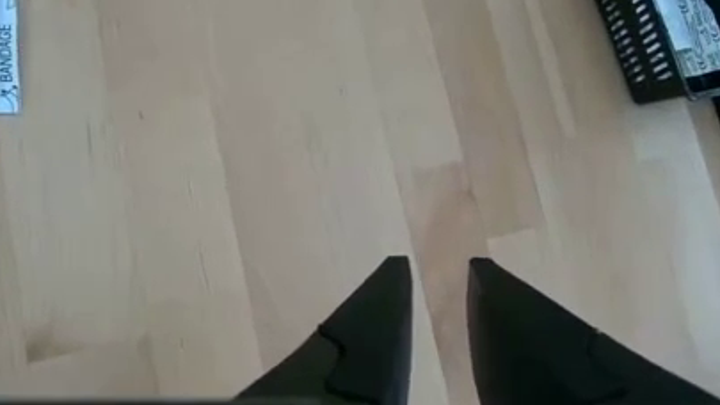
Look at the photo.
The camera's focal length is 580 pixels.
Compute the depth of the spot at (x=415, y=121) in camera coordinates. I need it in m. ~0.339 m.
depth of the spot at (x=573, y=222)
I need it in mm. ~365 mm.
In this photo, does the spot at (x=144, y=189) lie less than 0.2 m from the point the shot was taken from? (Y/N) N.
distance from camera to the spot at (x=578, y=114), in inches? ~15.2 in.
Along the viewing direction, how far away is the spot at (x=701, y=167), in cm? ~41.7 cm.
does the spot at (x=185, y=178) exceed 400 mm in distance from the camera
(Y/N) N.
